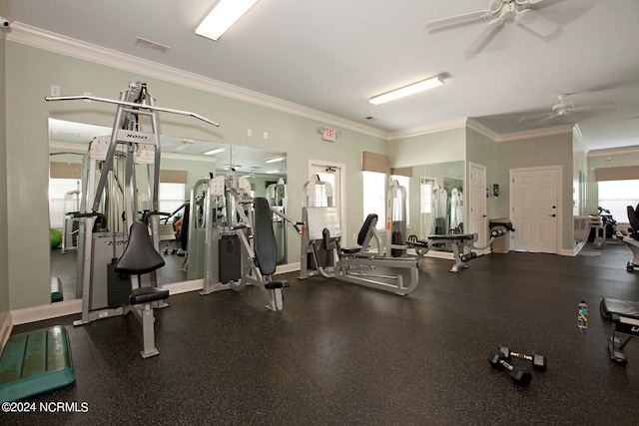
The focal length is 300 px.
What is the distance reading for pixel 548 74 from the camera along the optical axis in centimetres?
396

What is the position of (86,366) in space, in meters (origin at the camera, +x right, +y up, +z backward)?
(-1.62, -1.07, -2.05)

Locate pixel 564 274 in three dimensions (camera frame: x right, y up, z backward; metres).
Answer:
(3.88, -0.98, -4.68)

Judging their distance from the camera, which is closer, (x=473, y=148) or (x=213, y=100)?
(x=213, y=100)

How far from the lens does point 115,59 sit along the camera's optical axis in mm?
3314

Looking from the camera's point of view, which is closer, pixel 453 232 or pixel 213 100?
pixel 213 100

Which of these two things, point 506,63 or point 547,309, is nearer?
point 547,309

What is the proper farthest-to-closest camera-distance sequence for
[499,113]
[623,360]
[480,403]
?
[499,113] > [623,360] > [480,403]

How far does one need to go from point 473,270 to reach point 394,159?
315cm

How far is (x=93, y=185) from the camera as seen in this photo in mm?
2838

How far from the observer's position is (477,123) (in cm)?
629

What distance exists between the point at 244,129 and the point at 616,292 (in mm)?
5394

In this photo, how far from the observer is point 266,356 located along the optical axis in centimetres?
217

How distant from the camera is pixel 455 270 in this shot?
489cm

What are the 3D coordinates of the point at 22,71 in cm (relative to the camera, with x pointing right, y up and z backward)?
(-283, 135, -282)

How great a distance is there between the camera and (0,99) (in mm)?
2641

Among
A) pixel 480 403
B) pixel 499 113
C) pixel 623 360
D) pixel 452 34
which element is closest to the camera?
pixel 480 403

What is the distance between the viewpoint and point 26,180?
2838 mm

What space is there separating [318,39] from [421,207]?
4.53m

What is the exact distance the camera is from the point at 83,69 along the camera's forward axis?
3145mm

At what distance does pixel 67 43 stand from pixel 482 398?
4.67 m

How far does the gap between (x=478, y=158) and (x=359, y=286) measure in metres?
4.46

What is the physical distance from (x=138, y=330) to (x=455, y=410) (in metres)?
2.57
